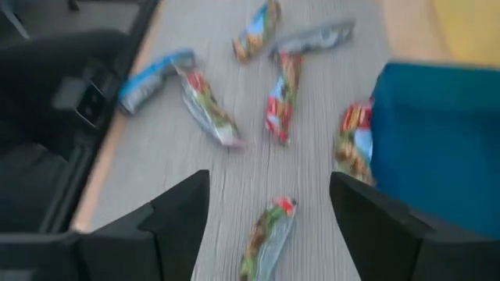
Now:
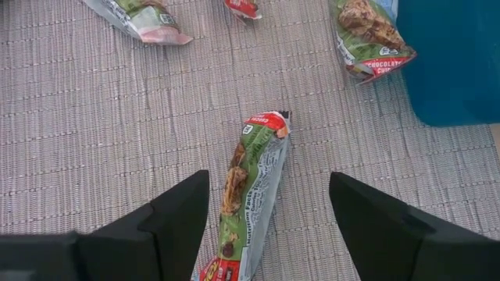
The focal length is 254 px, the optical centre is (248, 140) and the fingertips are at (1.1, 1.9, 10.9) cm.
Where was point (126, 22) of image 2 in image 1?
[214, 131]
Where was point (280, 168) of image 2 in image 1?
[284, 236]
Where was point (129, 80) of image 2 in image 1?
[204, 163]
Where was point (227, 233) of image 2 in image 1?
[245, 268]
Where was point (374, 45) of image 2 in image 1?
[354, 173]
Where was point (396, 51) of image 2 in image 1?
[366, 180]
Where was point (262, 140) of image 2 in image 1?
[277, 215]
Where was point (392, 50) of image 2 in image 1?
[363, 178]
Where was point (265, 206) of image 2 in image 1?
[270, 259]
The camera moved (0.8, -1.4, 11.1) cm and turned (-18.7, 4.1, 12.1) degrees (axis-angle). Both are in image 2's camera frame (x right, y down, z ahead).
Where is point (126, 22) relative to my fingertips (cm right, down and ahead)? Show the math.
Same point in image 1: (214, 131)
Lens distortion: small
With the camera's turn undone = (214, 131) rotated by (18.7, -4.1, -12.1) degrees = (182, 54)
Parallax in x = 182 - 126 = 56 px
Pixels from centre = 182 - 248 = -66 px
Depth = (focal length · move right - pixels from centre · move ahead) / parallax = (254 · 0.8 - (-66) · 11.1) / 56 = (203.2 - (-732.6)) / 56 = 935.8 / 56 = 16.7 cm
Right of the camera = (x - centre x) · depth / focal length = (126 - 248) · 16.7 / 254 = -8.0 cm
Down from the camera = (y - centre y) · depth / focal length = (22 - 140) · 16.7 / 254 = -7.8 cm
Offset = (right, down, depth) - fingertips = (-8.0, -7.8, 16.7) - (1.1, 1.9, 10.9) = (-9.1, -9.7, 5.8) cm
Would the fingertips close on that exact spot? no
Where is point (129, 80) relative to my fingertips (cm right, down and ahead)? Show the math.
Same point in image 1: (204, 163)
Lens distortion: small
With the camera's turn undone = (204, 163) rotated by (18.7, -4.1, -12.1) degrees = (181, 90)
Parallax in x = 181 - 129 = 52 px
Pixels from centre = 181 - 248 = -67 px
Depth = (focal length · move right - pixels from centre · move ahead) / parallax = (254 · 0.8 - (-67) · 11.1) / 52 = (203.2 - (-743.7)) / 52 = 946.9 / 52 = 18.2 cm
Right of the camera = (x - centre x) · depth / focal length = (129 - 248) · 18.2 / 254 = -8.5 cm
Down from the camera = (y - centre y) · depth / focal length = (80 - 140) · 18.2 / 254 = -4.3 cm
Offset = (right, down, depth) - fingertips = (-8.5, -4.3, 18.2) - (1.1, 1.9, 10.9) = (-9.6, -6.2, 7.3) cm
Would the fingertips close on that exact spot? no
